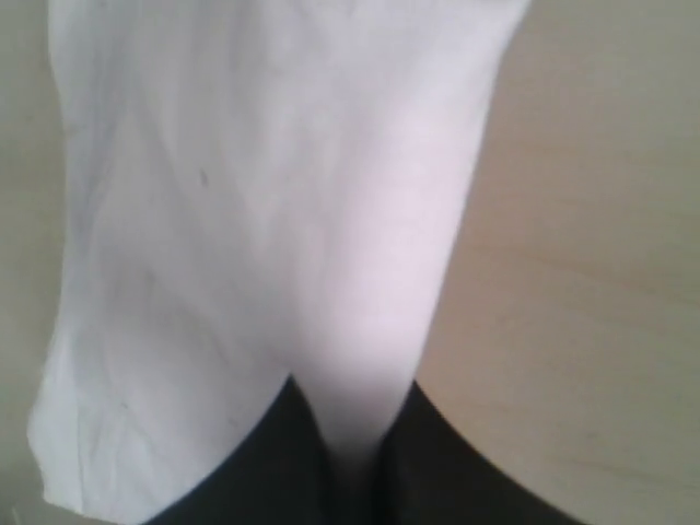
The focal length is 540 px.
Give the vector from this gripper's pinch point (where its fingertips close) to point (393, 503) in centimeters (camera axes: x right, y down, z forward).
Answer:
(0.4, -0.3, -5.6)

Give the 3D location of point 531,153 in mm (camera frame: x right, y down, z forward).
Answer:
(47, -22, 138)

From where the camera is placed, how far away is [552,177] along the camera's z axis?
0.14 meters

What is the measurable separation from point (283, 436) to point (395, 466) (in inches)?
0.71

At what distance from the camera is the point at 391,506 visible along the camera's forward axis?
0.208ft

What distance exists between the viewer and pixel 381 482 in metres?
0.07

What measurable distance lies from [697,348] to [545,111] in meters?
0.07

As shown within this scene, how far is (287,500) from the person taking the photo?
0.07m

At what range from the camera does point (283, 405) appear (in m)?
0.09

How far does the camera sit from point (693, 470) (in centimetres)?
12.7

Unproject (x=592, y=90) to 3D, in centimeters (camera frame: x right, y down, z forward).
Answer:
(5.7, -3.5, 12.7)

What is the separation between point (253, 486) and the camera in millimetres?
68

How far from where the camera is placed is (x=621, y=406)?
13.6cm

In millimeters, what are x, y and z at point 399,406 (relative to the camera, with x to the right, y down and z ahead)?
(9, 28, 89)

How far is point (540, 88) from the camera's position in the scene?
0.13m
